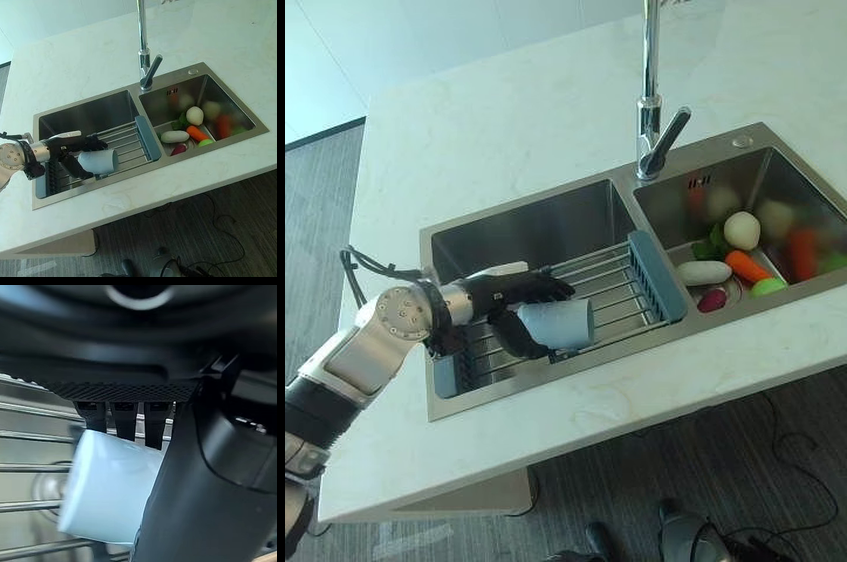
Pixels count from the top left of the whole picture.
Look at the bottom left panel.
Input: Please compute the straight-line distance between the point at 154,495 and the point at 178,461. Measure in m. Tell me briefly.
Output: Close to 0.018 m.
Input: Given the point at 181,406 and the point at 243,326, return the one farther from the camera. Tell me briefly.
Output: The point at 181,406, it's more distant.
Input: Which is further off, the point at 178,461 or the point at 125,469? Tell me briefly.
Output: The point at 125,469.
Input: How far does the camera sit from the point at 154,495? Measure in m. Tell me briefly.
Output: Depth: 0.076 m.
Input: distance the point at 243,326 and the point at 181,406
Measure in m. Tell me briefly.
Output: Around 0.051 m.
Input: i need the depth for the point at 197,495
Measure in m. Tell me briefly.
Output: Approximately 0.060 m.
